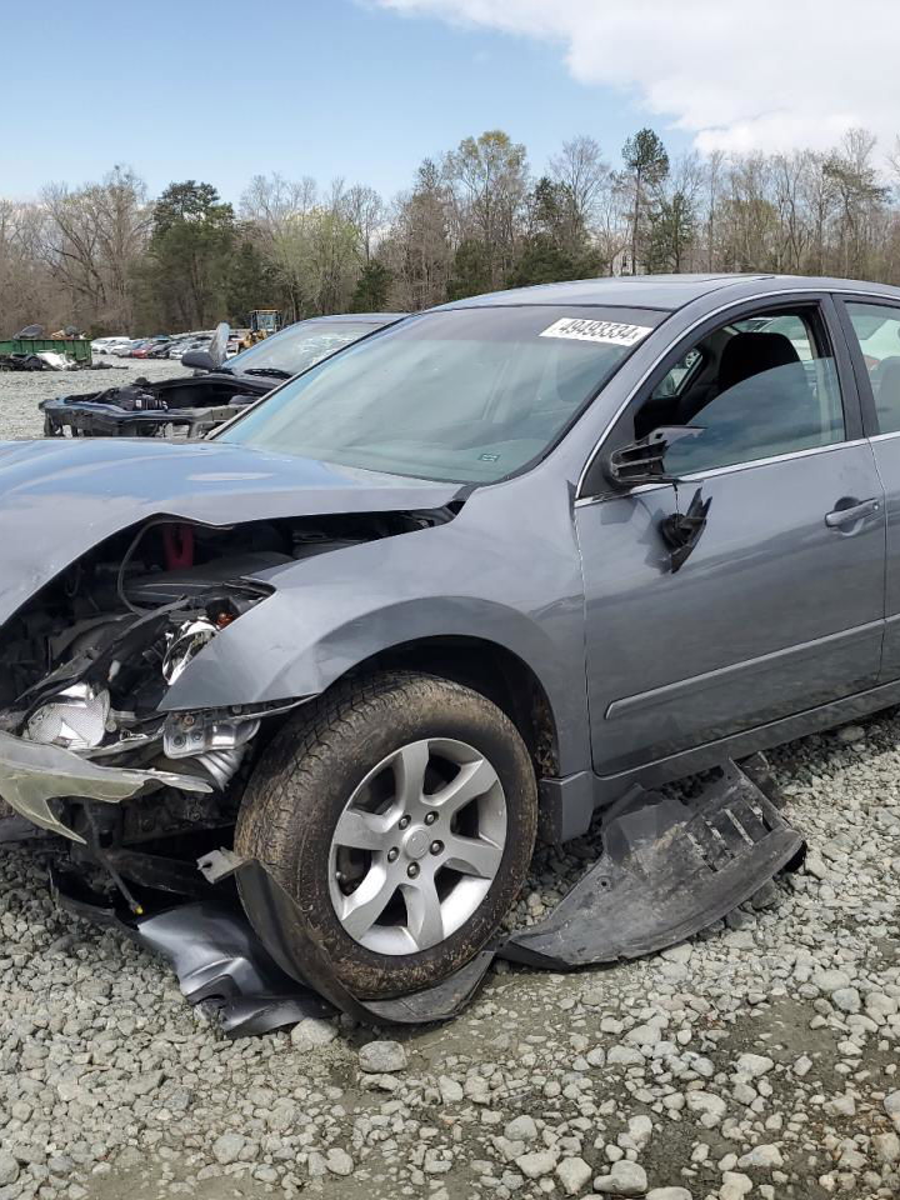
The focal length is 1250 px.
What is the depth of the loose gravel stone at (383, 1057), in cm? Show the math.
Endpoints: (357, 1057), (408, 1057)
True size: about 11.6 cm
Apparent size = 408 - 357 = 51 px
Depth = focal length * true size / apparent size = 1250 * 11.6 / 51 = 284.3 cm
